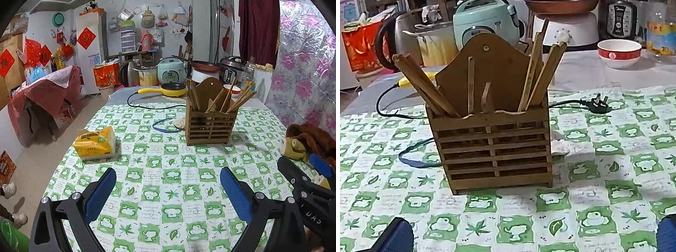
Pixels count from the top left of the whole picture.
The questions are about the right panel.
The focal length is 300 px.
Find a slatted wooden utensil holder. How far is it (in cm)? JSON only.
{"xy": [496, 154], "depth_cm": 37.2}
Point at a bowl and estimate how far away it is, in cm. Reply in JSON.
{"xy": [619, 51], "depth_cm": 72.0}
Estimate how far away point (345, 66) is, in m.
2.207
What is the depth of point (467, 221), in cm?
35.4
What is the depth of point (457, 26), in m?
0.911
